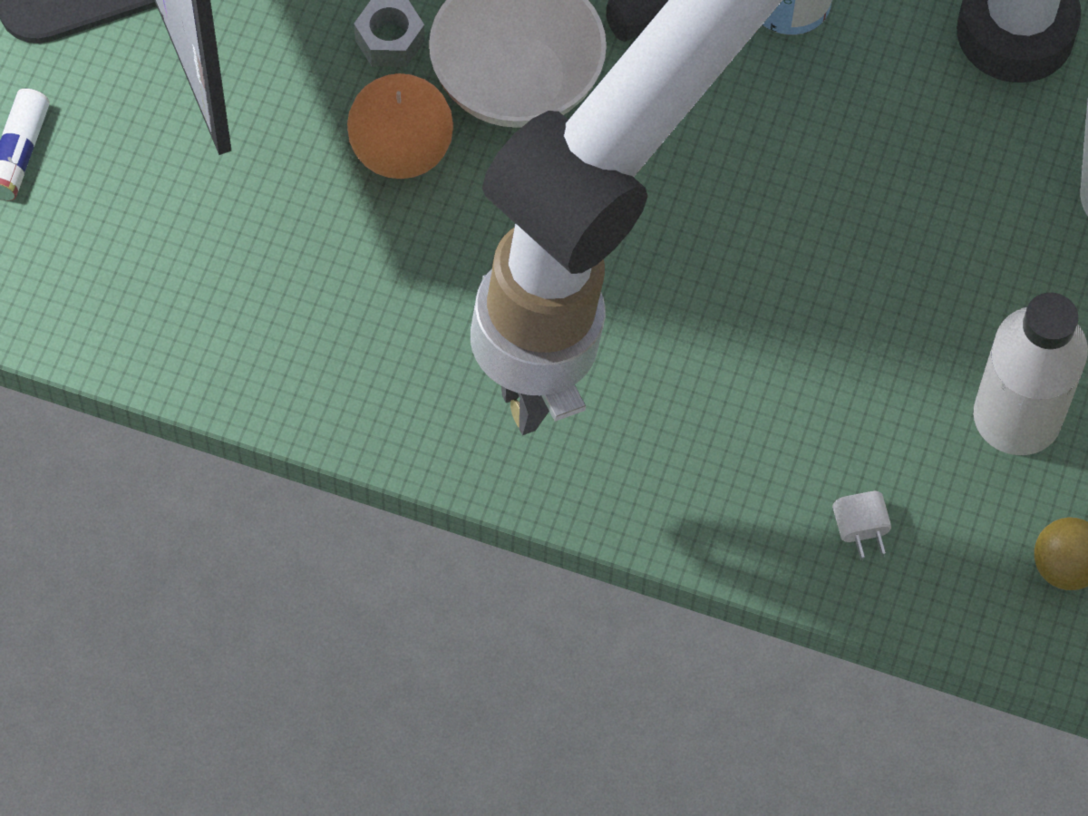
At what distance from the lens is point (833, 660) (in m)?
2.79

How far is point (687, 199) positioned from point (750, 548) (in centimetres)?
23.8

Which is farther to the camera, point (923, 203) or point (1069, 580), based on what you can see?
point (923, 203)

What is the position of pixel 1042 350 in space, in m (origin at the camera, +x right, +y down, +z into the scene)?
(0.285, -0.033, 1.869)

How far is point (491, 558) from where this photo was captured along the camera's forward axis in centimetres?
282.5

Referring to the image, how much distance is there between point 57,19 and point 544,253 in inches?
20.92

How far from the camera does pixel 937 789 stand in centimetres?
274.2

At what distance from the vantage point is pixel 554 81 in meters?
2.07

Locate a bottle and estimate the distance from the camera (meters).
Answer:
[1031, 375], 1.881 meters

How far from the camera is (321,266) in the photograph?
79.35 inches

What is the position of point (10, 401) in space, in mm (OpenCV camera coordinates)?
(-470, -6, 2882)

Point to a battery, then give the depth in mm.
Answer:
(20, 139), 2027 mm

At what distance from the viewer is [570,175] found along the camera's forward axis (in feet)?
5.37

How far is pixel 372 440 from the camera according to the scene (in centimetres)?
196.5

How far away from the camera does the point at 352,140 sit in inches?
79.27

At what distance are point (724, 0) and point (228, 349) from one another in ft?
1.59

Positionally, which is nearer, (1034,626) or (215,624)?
(1034,626)

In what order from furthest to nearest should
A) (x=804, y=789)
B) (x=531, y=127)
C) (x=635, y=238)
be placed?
(x=804, y=789)
(x=635, y=238)
(x=531, y=127)

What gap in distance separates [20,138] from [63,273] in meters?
0.09
